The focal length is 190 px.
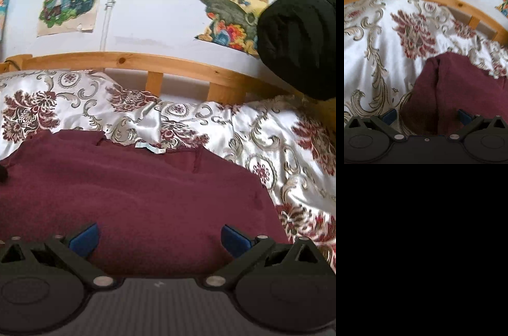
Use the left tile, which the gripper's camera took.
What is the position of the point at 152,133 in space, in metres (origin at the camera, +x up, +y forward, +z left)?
(0.069, 0.375, 0.031)

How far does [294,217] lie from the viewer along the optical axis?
24.9 centimetres

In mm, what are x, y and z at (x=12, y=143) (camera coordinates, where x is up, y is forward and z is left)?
(54, 287, 308)

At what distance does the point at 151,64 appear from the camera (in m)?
0.529

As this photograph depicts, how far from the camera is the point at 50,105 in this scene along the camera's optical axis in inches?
15.63

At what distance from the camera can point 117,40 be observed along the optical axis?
53.9 cm

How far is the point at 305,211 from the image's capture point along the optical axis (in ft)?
0.781

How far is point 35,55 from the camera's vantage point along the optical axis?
1.735 ft

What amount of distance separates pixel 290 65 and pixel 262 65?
299 mm

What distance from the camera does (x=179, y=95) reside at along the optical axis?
0.581 m

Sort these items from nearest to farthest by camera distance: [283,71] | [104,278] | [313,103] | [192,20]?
[104,278] < [283,71] < [313,103] < [192,20]

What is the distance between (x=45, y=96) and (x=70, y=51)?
28.6 centimetres

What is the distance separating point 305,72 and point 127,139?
0.414 metres

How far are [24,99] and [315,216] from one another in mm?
639

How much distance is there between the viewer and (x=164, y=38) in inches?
21.29

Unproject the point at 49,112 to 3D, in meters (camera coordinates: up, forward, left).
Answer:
(0.139, 0.386, 0.285)

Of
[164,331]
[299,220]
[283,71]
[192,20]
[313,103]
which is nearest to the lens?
[164,331]

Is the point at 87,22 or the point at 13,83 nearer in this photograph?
the point at 13,83

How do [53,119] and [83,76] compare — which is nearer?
[53,119]

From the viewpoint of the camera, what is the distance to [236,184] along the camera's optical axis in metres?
0.293

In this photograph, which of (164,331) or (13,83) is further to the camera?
(13,83)

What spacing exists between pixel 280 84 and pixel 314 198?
0.498 m

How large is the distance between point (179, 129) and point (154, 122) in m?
0.057
